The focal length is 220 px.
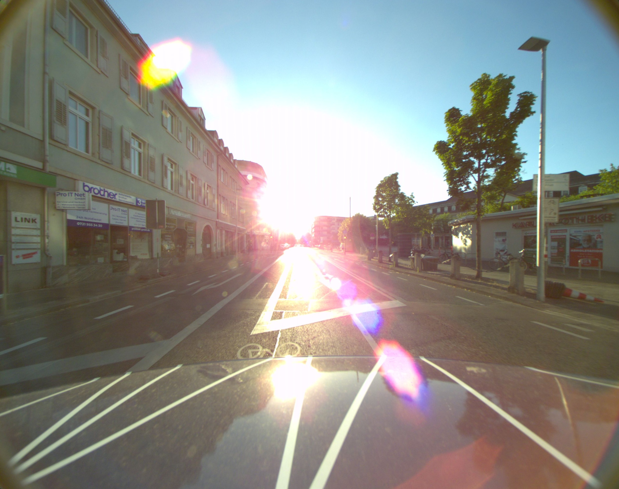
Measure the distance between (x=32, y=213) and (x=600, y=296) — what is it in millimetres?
17496

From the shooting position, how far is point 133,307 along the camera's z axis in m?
6.14

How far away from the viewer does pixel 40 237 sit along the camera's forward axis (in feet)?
23.1

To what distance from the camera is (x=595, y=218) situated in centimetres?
1194

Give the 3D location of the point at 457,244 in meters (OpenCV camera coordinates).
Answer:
(15.65, -0.21, 23.13)

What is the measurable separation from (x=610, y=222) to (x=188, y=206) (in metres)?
25.6

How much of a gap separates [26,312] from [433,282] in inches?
515

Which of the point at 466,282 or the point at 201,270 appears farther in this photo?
the point at 201,270

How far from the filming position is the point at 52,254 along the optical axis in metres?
7.40

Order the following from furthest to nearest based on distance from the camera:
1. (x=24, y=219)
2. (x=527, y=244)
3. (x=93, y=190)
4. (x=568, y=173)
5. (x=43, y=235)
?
(x=568, y=173), (x=527, y=244), (x=93, y=190), (x=43, y=235), (x=24, y=219)

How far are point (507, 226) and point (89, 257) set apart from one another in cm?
2781

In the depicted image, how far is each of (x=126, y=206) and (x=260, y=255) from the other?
1938 centimetres

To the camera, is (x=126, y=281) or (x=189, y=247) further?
(x=189, y=247)

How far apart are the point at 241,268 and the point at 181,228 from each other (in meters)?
5.09

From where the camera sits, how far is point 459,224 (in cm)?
2272

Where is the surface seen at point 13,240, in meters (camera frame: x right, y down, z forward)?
(-8.70, -0.19, 6.35)

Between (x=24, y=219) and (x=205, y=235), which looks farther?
(x=205, y=235)

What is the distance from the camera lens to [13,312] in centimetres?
517

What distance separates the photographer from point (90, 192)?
28.2ft

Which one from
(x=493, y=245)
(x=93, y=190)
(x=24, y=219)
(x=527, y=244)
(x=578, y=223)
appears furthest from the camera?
(x=493, y=245)

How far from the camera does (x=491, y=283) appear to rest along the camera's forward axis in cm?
845

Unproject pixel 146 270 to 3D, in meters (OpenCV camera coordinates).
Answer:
(-8.96, 1.29, 11.82)

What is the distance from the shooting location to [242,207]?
31907 mm
